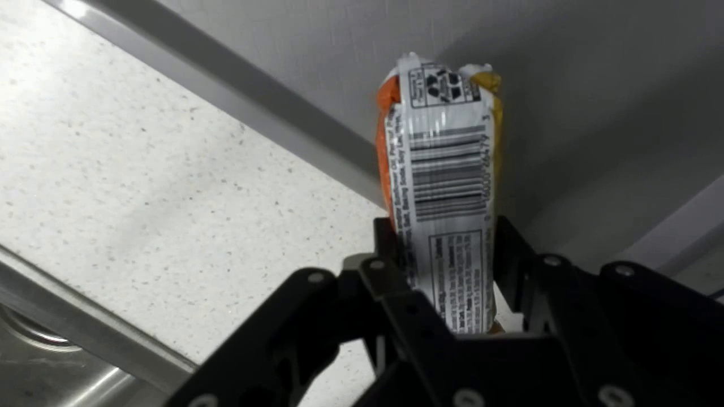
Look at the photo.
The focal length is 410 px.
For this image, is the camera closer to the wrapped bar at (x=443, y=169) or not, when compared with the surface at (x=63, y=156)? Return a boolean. True
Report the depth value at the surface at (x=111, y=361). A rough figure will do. ~29 cm.
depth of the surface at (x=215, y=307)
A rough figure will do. ~26 cm.
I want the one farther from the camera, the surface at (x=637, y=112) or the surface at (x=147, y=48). The surface at (x=637, y=112).
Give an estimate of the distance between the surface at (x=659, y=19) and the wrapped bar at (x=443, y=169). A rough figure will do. ~12 cm.
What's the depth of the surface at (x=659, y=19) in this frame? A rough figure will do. ~17 cm.
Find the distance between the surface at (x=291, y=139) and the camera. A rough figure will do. ~18 cm.
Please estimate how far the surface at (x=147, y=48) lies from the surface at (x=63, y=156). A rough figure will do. ~9 cm.
